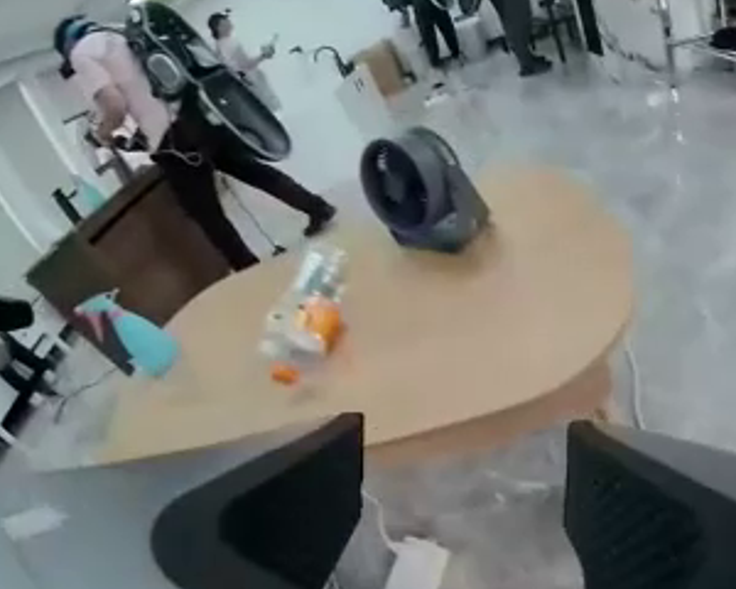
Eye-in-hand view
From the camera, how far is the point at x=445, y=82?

3591 millimeters

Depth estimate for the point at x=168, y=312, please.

1505 millimeters

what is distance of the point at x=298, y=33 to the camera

4413 millimeters

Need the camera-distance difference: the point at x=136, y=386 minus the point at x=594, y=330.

459 millimeters

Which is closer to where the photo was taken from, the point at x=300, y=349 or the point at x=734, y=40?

The point at x=300, y=349

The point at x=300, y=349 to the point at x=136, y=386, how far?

499 millimeters

